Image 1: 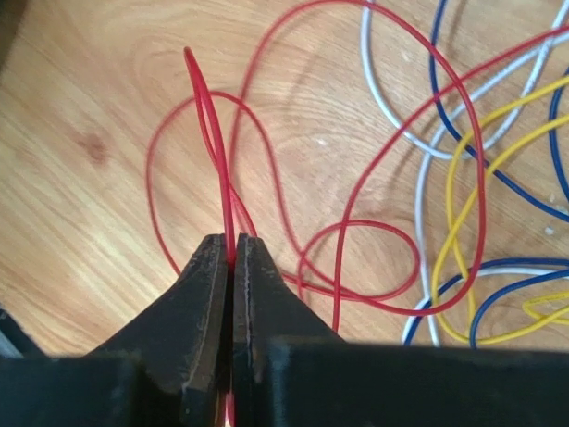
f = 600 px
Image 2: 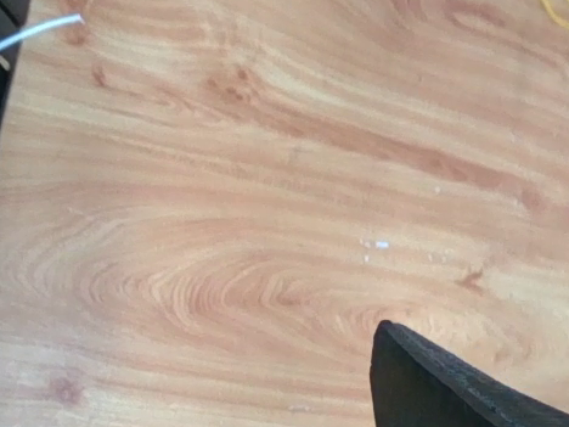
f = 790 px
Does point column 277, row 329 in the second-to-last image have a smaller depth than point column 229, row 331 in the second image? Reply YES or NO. YES
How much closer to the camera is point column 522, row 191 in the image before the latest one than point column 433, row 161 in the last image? 29.1 cm
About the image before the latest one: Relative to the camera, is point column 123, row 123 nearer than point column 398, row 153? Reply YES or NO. NO
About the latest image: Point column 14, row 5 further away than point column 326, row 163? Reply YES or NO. NO
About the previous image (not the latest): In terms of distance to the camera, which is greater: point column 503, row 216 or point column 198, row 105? Point column 198, row 105
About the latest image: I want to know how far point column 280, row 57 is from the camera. Approximately 41.6 cm
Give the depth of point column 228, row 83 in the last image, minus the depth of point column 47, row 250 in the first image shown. 10.5 cm
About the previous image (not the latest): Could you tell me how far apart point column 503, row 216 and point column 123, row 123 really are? Approximately 15.6 cm
